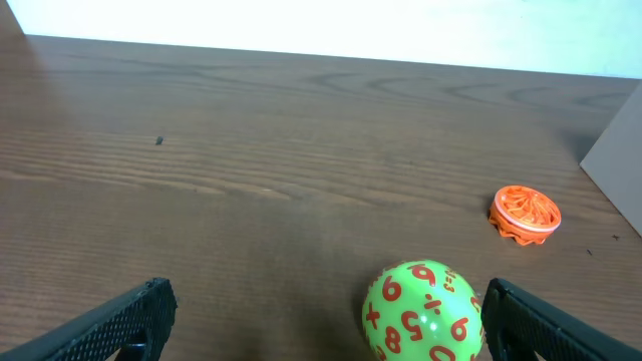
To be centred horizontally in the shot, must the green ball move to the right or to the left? left
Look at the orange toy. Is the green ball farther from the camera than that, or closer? closer
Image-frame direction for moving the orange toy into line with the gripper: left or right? left
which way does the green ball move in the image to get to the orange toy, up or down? up
